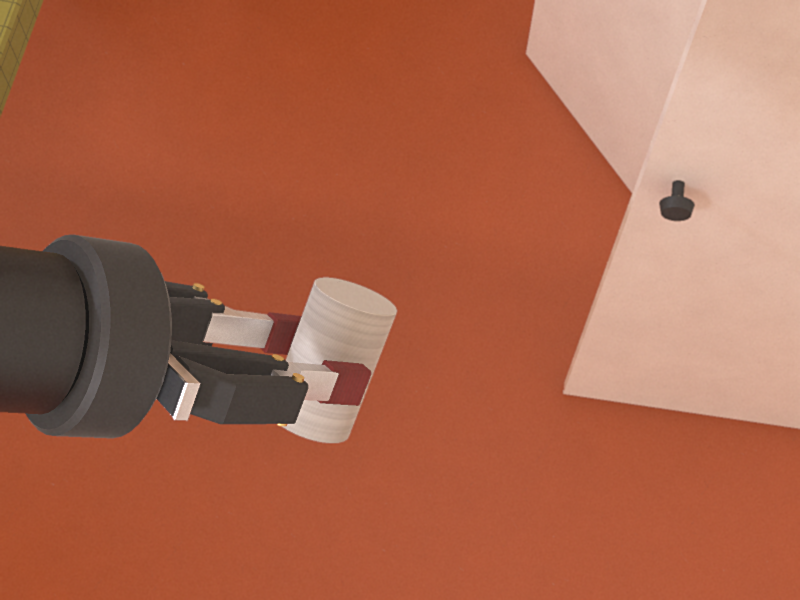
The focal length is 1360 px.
The distance between the camera and the cylinder at (340,337) comes out to 0.531 m.
From the camera's viewpoint, the farther of the surface at (176,294) and the surface at (136,23) is the surface at (136,23).
The 3D distance between the surface at (136,23) and the cylinder at (340,337) comes to 1.303 m.
The actual distance between the surface at (315,307) and the surface at (371,403) is close to 1.010 m.
The real-world distance between the surface at (577,583) and the surface at (73,15) is approximately 0.951 m.
The straight-line distance between the surface at (176,294) and the surface at (178,388) is 0.089 m.
Measured from the camera, the surface at (315,307) is 0.535 m away.
